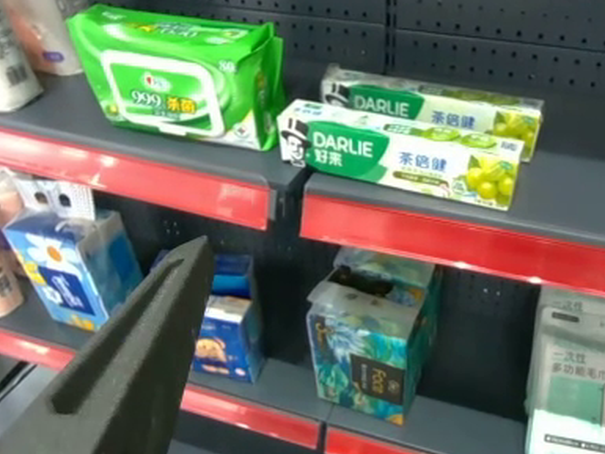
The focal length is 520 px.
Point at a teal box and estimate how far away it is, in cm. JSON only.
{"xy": [74, 250], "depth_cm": 67.7}
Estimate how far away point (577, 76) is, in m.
0.591
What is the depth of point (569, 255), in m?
0.413
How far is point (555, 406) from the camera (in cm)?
66.6
